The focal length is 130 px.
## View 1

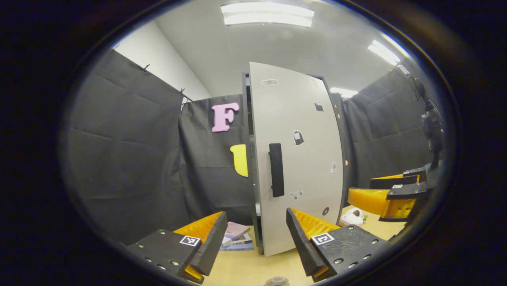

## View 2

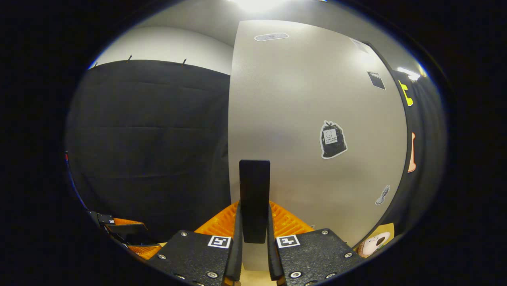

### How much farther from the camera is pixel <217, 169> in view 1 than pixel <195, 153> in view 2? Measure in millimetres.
356mm

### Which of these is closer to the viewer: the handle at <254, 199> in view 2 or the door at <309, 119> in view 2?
the handle

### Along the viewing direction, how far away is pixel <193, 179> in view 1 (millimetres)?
about 951mm

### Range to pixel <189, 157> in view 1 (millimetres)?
about 1030mm

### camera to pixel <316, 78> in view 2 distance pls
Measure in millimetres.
about 138mm

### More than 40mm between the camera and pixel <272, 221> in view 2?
yep

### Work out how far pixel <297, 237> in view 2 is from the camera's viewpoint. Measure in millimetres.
about 59mm

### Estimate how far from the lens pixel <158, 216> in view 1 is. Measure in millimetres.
about 524mm

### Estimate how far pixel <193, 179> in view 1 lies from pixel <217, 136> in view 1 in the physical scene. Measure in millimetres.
about 478mm

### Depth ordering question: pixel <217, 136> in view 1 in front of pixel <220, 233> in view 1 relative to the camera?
nope

